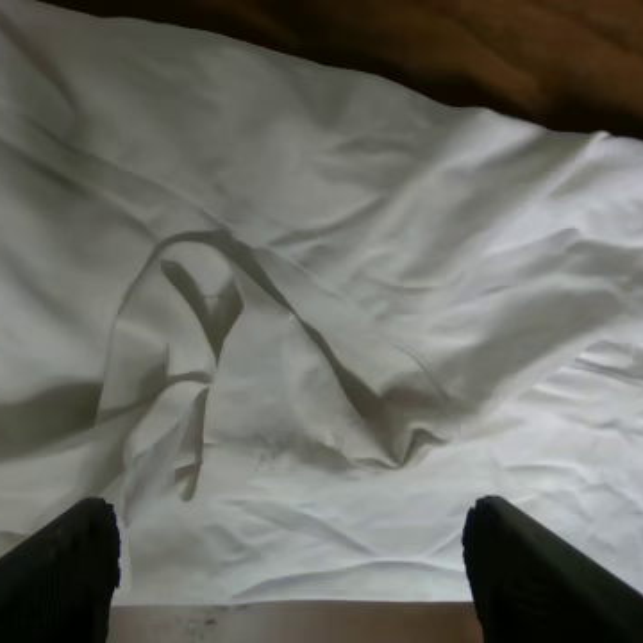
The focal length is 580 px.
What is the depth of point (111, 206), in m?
0.151
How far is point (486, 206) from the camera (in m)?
0.183
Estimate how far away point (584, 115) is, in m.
0.197
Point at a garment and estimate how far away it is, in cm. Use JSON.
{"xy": [140, 268], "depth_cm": 15.8}
